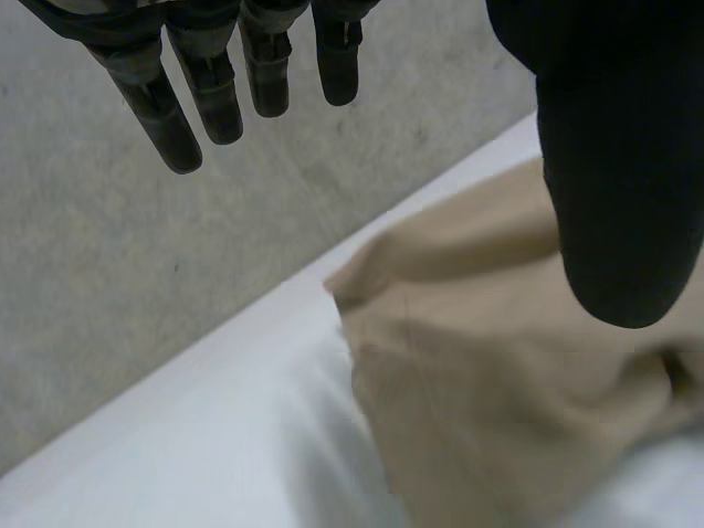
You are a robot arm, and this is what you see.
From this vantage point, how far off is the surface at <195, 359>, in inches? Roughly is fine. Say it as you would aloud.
twenty-one inches
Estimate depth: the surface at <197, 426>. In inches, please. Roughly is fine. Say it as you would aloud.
fourteen inches
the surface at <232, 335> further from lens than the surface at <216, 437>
yes
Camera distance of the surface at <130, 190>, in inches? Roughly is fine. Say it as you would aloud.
twenty-two inches
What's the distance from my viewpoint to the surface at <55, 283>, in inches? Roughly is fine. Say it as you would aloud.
twenty-one inches
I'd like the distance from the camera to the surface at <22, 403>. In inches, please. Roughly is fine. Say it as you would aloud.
twenty-one inches
